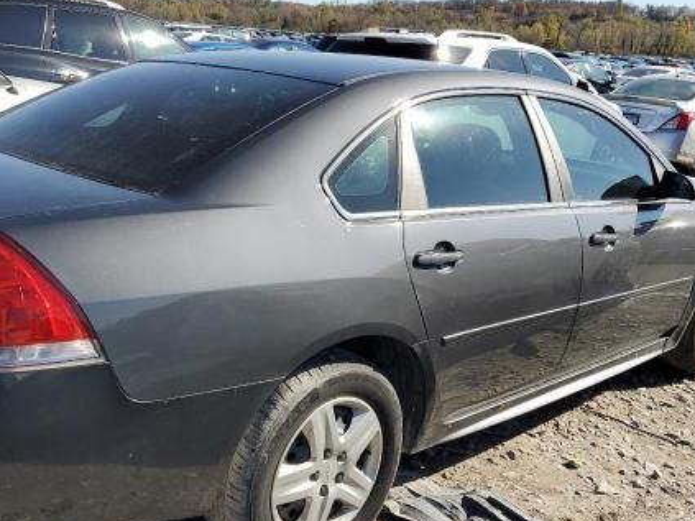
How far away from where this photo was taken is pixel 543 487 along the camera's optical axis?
11.4 feet

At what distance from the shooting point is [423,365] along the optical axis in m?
2.81

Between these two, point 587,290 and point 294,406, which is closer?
point 294,406

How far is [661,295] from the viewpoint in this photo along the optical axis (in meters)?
4.08

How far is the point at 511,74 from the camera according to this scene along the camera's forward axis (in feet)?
11.6

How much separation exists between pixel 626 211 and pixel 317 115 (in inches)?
67.8

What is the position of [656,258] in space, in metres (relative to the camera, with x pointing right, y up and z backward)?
(1.40, 0.01, -3.94)

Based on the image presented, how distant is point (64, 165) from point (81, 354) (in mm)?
803

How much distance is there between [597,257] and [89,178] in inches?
82.4

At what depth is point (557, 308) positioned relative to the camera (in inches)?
131

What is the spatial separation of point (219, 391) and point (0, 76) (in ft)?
14.5

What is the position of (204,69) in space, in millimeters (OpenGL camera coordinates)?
(-541, 722, -3157)

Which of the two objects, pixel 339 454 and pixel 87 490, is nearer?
pixel 87 490

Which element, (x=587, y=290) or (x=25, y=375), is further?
(x=587, y=290)

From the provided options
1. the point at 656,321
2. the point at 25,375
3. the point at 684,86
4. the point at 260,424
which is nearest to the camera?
the point at 25,375

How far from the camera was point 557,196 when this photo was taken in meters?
3.43

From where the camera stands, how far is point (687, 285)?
4292 mm

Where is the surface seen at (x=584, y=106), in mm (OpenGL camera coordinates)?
(1036, 680, -3787)

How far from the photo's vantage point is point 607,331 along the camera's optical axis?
12.3 feet

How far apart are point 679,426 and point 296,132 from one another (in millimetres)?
2676

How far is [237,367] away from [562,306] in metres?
1.60

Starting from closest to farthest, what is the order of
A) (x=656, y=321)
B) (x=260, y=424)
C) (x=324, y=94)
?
(x=260, y=424)
(x=324, y=94)
(x=656, y=321)

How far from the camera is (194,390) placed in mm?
2158
